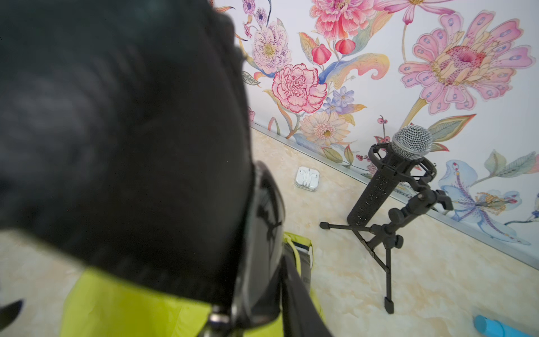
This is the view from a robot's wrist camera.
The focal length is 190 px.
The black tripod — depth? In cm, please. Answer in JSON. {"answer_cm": 25.0}
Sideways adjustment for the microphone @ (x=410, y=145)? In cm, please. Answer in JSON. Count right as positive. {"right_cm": 21.9}
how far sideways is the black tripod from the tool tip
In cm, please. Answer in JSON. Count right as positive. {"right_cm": 21.7}
